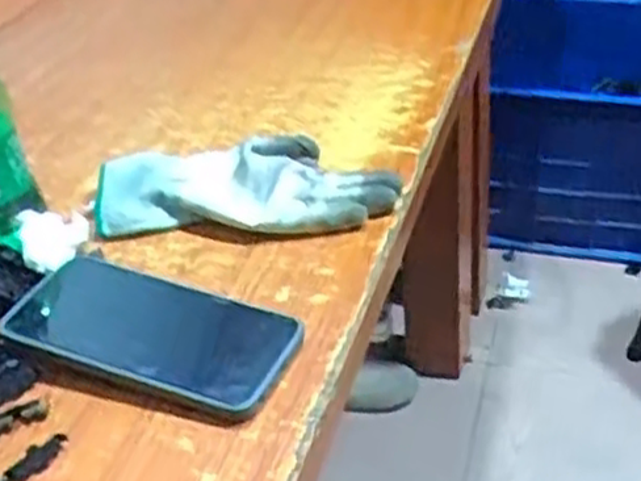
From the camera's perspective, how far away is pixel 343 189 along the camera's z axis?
0.61 m

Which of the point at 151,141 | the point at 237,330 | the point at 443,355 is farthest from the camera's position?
the point at 443,355

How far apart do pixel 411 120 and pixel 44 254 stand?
0.31 metres

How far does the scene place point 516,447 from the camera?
4.037ft

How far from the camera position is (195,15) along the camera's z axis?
112.1cm

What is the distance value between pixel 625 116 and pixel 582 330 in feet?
1.20

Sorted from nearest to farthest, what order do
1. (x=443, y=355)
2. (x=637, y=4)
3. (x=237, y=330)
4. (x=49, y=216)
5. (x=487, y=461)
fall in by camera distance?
(x=237, y=330)
(x=49, y=216)
(x=487, y=461)
(x=443, y=355)
(x=637, y=4)

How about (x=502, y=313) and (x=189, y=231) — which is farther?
(x=502, y=313)

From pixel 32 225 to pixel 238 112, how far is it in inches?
9.15

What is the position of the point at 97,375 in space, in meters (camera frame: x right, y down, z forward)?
(-0.124, 0.075, 0.499)

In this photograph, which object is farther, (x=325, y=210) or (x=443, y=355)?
(x=443, y=355)

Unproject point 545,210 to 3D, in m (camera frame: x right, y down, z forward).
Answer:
(0.406, -0.053, 1.576)

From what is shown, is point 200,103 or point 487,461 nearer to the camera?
point 200,103

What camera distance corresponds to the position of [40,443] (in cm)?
46.7

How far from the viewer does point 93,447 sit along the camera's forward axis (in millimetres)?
466

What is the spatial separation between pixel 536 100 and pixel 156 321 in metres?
1.06

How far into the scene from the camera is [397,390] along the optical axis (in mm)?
1261

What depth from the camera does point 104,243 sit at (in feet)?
2.01

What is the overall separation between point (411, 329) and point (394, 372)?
10.1cm

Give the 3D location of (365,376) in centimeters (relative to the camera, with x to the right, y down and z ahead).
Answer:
(6.5, 19.6, 127.0)

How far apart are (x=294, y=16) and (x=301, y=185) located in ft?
1.26

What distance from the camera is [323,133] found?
721 millimetres

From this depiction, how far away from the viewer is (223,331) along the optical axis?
0.51 m
